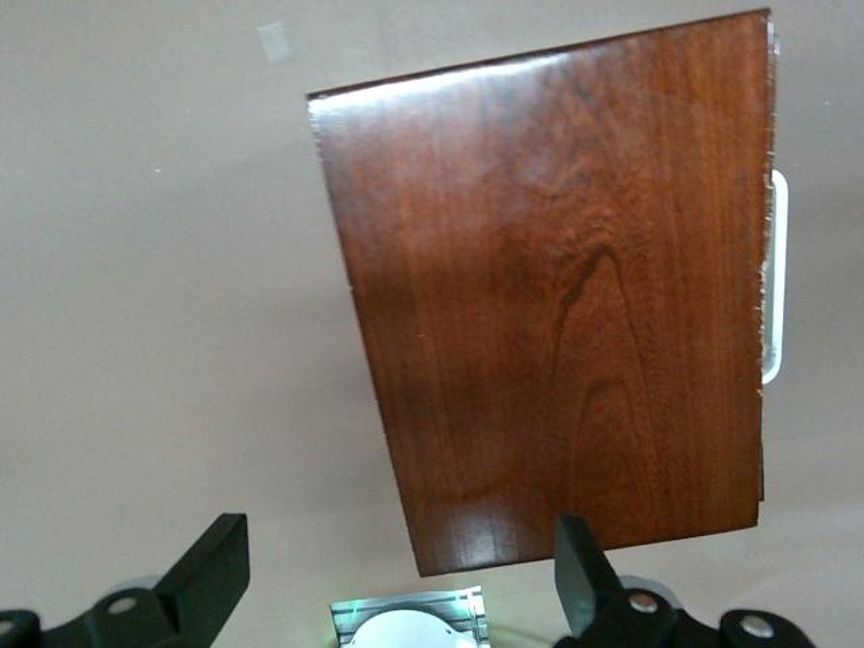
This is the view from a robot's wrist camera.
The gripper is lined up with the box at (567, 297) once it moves 92 mm right and 68 mm up.
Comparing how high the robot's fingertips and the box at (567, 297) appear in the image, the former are lower.
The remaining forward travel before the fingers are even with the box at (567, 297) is 169 mm.
